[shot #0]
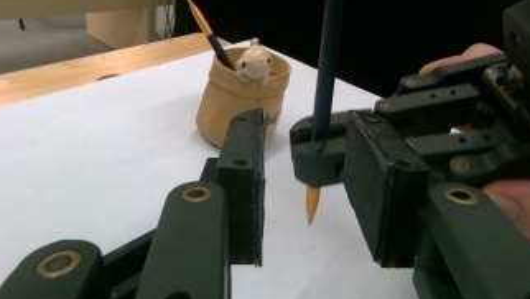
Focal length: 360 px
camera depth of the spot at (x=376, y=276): 25.6 centimeters
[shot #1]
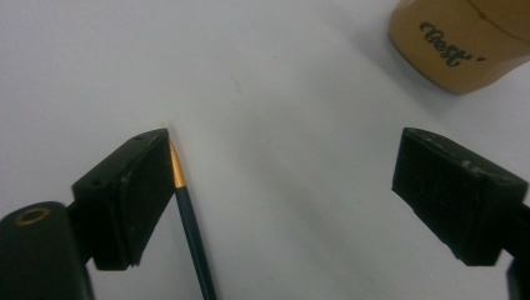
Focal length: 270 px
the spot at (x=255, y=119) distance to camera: 17.6 centimeters
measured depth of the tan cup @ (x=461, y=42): 15.0 centimeters
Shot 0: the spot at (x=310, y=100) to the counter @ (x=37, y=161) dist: 30.4 centimeters
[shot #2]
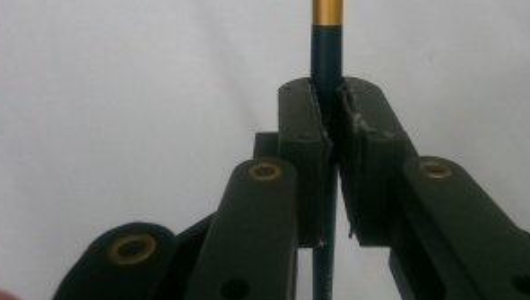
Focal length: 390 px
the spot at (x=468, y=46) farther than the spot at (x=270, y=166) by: 9.4 centimeters
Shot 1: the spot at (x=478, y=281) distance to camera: 15.8 centimeters
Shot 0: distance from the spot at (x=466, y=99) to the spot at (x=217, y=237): 15.9 centimeters
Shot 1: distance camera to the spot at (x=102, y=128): 17.0 centimeters
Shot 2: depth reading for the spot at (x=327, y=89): 10.0 centimeters
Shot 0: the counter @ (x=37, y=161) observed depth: 28.3 centimeters
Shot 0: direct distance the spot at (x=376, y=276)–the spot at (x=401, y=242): 19.5 centimeters
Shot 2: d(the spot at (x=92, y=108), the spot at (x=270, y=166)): 13.4 centimeters
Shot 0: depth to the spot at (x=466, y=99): 17.2 centimeters
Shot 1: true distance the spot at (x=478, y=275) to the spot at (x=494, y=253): 12.0 centimeters
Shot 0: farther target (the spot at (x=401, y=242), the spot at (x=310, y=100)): the spot at (x=310, y=100)
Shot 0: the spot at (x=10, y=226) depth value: 23.3 centimeters
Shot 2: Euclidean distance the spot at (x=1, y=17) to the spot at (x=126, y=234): 18.6 centimeters
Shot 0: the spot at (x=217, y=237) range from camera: 6.2 centimeters
